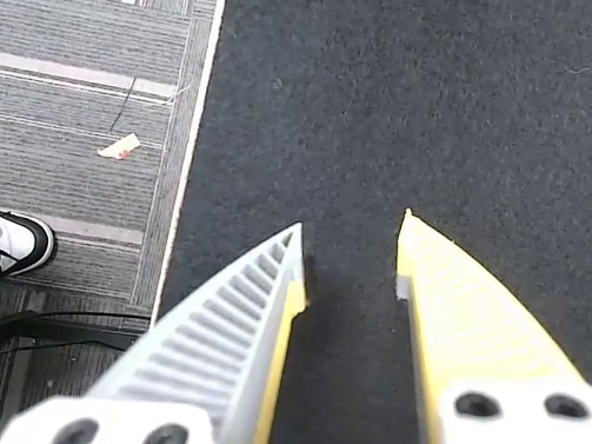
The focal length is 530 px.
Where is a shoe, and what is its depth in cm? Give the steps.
Position in the image: (12, 243)
Endpoints: (20, 213), (20, 274)
Span in pixels = 274 - 213 = 61 px
Real span ≈ 9.2 cm
Depth = focal length × real span / span in pixels = 530 × 9.2 / 61 = 79.9 cm
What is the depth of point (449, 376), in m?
0.083
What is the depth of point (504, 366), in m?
0.085
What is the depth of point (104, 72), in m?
0.900
